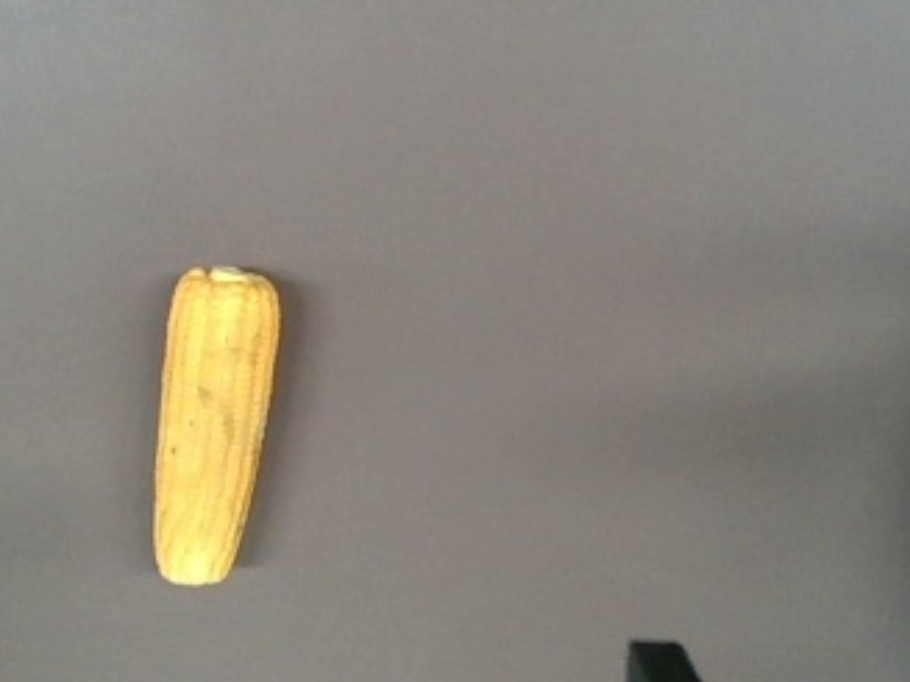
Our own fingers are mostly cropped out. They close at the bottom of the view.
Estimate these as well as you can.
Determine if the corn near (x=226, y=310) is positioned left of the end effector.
Yes
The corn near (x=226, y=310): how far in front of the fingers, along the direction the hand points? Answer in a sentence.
For the fingertips to be even with the corn near (x=226, y=310), the arm must advance 325 millimeters.
